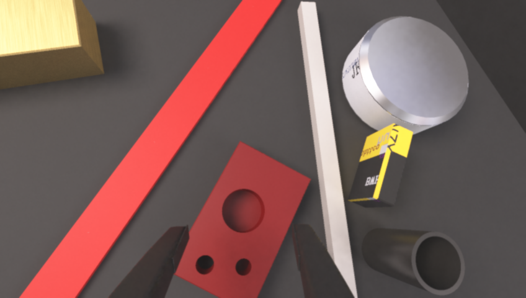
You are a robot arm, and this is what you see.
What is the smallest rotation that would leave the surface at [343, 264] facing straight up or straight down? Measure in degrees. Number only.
0
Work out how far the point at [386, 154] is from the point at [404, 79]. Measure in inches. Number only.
2
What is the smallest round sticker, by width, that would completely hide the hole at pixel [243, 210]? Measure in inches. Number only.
1
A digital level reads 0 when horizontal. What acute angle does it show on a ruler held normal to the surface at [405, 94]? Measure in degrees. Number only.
90
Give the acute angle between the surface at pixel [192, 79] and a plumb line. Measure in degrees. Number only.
90
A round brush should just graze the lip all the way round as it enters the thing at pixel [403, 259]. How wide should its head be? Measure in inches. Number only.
1
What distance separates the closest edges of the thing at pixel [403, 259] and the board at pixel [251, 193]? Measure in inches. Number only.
2
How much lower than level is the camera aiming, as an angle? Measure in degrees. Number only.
74
